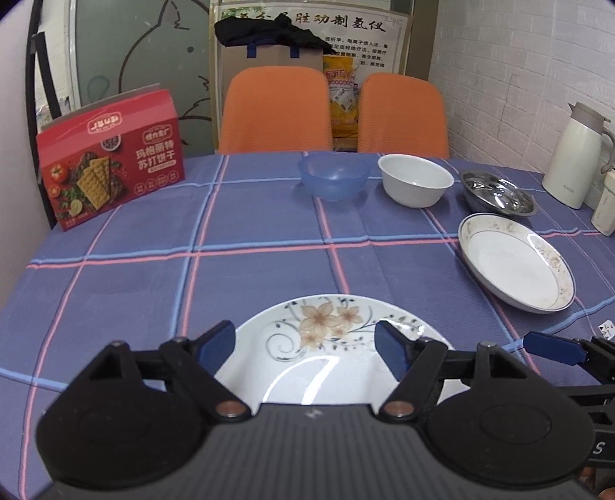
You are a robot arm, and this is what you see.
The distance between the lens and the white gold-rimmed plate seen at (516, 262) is 306 millimeters.
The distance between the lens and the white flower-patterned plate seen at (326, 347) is 207 millimeters.
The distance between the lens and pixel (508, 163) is 809 millimeters.
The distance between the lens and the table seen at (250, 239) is 315 millimeters.
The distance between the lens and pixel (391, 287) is 271 millimeters.
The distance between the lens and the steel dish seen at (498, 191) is 409 millimeters.
